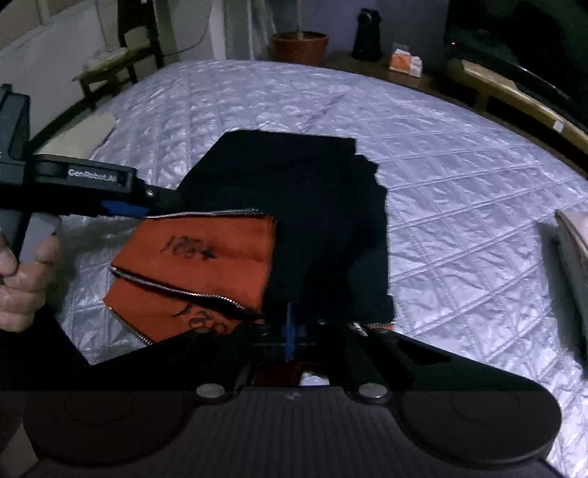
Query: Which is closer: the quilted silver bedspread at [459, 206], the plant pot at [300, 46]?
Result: The quilted silver bedspread
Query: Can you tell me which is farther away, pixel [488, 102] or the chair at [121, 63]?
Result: The chair at [121, 63]
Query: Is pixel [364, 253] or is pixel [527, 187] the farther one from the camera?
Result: Pixel [527, 187]
